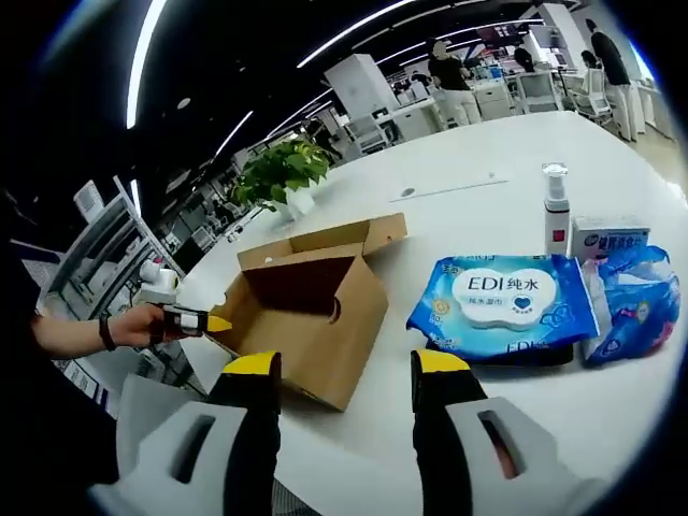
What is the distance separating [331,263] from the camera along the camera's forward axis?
0.288m

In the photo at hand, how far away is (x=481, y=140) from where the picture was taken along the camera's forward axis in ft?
1.859

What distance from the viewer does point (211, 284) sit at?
2.763 feet

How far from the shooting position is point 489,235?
285 millimetres

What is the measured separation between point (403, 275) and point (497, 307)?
0.169m

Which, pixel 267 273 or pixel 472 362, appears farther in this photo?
pixel 267 273

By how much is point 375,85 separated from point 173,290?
5.482 metres

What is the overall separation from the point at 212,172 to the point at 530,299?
22.196 feet

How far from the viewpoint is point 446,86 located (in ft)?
5.906

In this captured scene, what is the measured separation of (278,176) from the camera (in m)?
0.709

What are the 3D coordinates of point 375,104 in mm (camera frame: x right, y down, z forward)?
(707, -3415, 4348)

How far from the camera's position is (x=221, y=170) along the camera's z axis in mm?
5374

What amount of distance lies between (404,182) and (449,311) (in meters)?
0.480

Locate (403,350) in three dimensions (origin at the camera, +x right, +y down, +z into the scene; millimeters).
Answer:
(66, 108, 231)

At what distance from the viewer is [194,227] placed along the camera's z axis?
16.657 ft

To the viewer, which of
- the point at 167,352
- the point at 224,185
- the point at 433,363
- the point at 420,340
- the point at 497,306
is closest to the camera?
the point at 433,363

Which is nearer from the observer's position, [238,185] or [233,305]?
[233,305]
